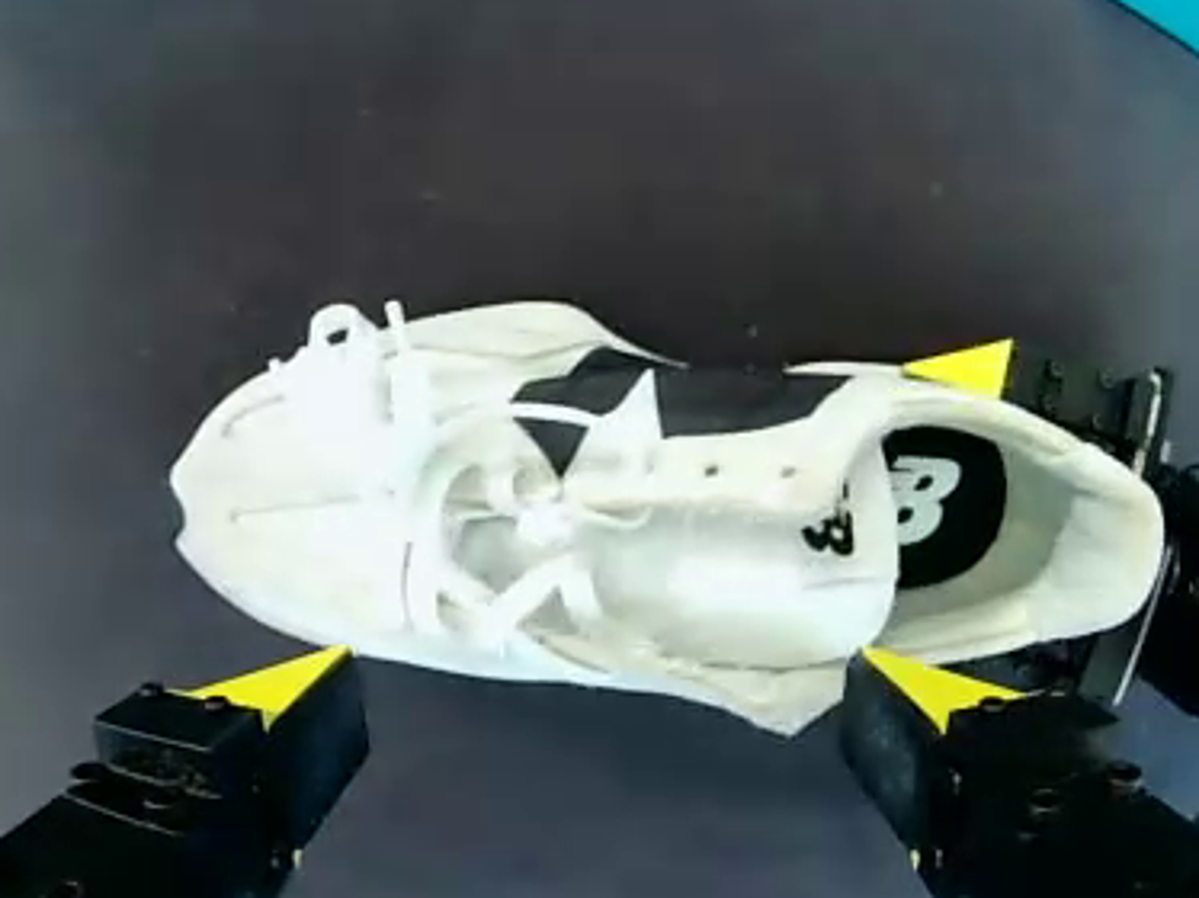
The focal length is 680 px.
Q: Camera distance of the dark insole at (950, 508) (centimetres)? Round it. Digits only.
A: 20
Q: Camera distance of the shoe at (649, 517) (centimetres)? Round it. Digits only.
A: 15
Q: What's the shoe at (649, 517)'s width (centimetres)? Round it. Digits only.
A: 8
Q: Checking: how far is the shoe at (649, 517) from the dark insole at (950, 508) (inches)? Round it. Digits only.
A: 5
